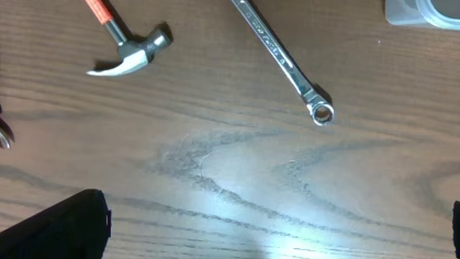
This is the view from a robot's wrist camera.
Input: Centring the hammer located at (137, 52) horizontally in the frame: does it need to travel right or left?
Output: right
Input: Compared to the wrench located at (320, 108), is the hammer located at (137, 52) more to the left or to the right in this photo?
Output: left
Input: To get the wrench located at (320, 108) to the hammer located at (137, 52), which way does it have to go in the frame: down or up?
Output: up
